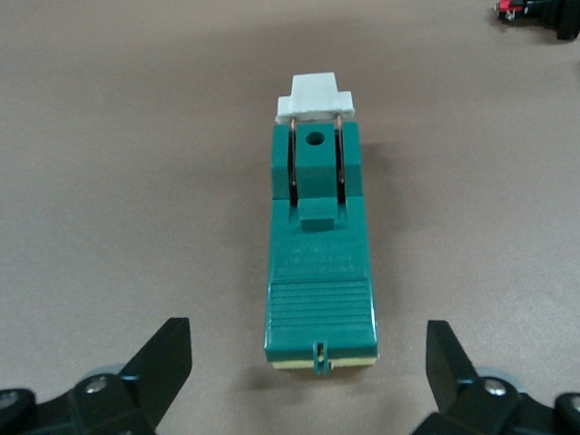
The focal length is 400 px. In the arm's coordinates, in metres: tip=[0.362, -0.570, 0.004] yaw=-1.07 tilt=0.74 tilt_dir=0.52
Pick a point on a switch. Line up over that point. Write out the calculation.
Switch: pixel (318, 260)
Spot straight below the gripper: (308, 342)
Error right in the picture: about 0.005 m
Error up in the picture: about 0.028 m
Picture right, in the arm's axes = (cos(yaw), sin(yaw)) = (cos(-1.07), sin(-1.07)) = (0.480, -0.877)
Picture up, in the arm's axes = (-sin(yaw), cos(yaw)) = (0.877, 0.480)
Move = error right * picture right + error up * picture up = 0.005 * (0.480, -0.877) + 0.028 * (0.877, 0.480) = (0.027, 0.009) m
Target = tip + move = (0.362, -0.570) + (0.027, 0.009) = (0.389, -0.561) m
Distance to move = sqrt(0.027^2 + 0.009^2) = 0.028 m
Already lined up (within 0.02 m)? 0.028 >= 0.02, so no
